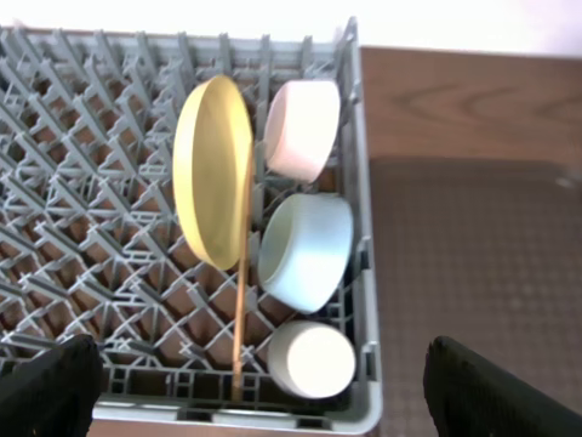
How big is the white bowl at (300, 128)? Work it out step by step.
True span: about 10.6 cm
Opposite edges: (289, 178), (313, 79)
Apparent span = sqrt((313 - 289)^2 + (178 - 79)^2) = 102 px
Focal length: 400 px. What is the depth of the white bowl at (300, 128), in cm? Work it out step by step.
Depth = focal length * true span / apparent span = 400 * 10.6 / 102 = 41.6 cm
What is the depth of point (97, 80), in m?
0.532
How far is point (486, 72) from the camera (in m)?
0.579
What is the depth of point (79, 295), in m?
0.441
